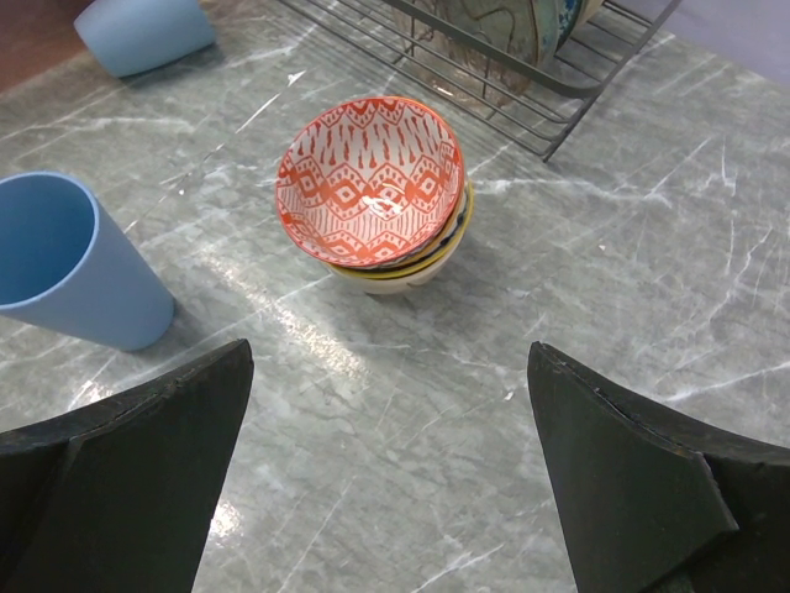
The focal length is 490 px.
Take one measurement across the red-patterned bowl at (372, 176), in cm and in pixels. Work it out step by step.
Actual size ~ 11.7 cm
Edges: (277, 204), (462, 158)
Apparent size = sqrt((462 - 277)**2 + (204 - 158)**2) = 191 px
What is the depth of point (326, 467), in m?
0.342
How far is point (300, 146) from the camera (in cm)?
31.7
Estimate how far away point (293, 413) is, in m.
0.356
